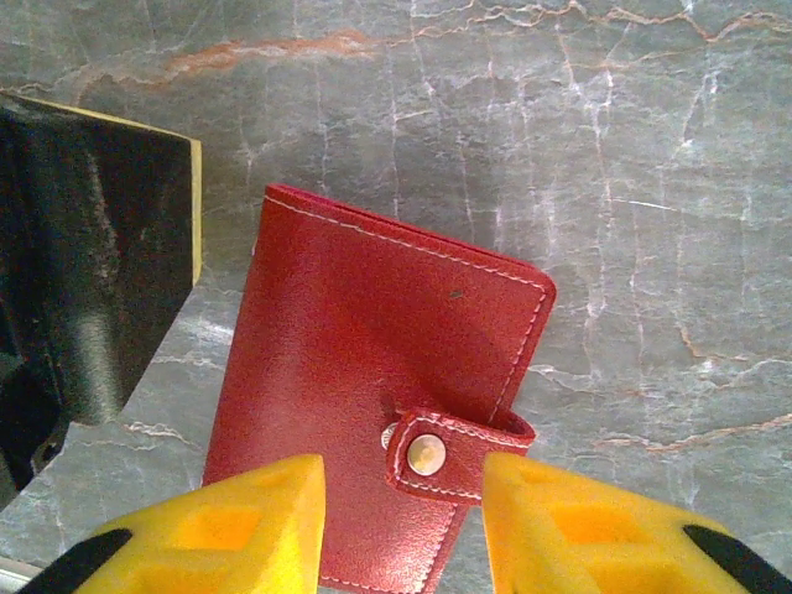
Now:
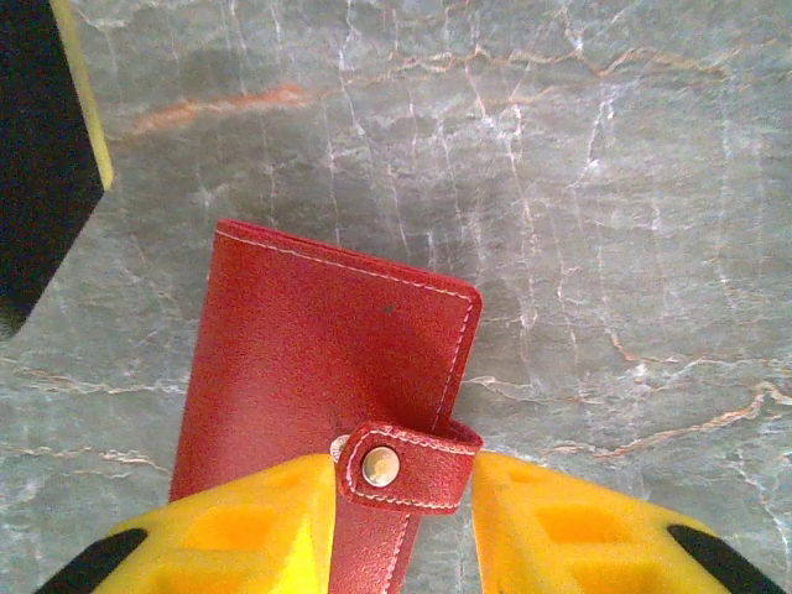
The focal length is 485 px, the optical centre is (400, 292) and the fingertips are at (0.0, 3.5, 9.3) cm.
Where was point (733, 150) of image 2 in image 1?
out of view
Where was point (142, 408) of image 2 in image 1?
[171, 381]
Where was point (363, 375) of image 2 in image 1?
[419, 361]
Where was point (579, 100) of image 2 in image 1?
[681, 71]
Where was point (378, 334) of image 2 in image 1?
[440, 320]
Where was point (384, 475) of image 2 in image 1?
[429, 464]
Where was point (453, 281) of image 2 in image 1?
[527, 268]
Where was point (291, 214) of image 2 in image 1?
[345, 181]
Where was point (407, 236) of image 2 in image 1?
[473, 213]
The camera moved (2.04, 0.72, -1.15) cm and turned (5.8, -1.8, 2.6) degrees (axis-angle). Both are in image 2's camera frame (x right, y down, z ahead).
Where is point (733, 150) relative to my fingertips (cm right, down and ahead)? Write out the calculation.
Same point in image 1: out of view, so can't triangulate
Estimated depth ≈ 12.7 cm
Right of the camera = (x - centre x) × depth / focal length = (733 - 400) × 12.7 / 485 = 8.7 cm
Down from the camera = (y - centre y) × depth / focal length = (150 - 292) × 12.7 / 485 = -3.7 cm
Offset = (right, down, depth) - fingertips = (8.7, -3.7, 12.7) - (0.0, 3.5, 9.3) = (8.7, -7.2, 3.4) cm
Would the fingertips close on that exact spot? no
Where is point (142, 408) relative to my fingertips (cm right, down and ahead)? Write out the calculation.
Same point in image 1: (171, 381)
Lens distortion: small
With the camera's turn undone = (171, 381) rotated by (-5.8, 1.8, -2.6) degrees = (189, 441)
Disparity in x = 189 - 142 = 47 px
Pixels from centre = 189 - 400 = -211 px
Depth = (focal length × move right - pixels from centre × move ahead) / disparity = (485 × 2.04 - (-211) × (-1.15)) / 47 = (989.4 - 242.65) / 47 = 746.75 / 47 = 15.9 cm
Right of the camera = (x - centre x) × depth / focal length = (142 - 400) × 15.9 / 485 = -8.5 cm
Down from the camera = (y - centre y) × depth / focal length = (408 - 292) × 15.9 / 485 = 3.8 cm
Offset = (right, down, depth) - fingertips = (-8.5, 3.8, 15.9) - (0.0, 3.5, 9.3) = (-8.5, 0.3, 6.6) cm
Would the fingertips close on that exact spot? no
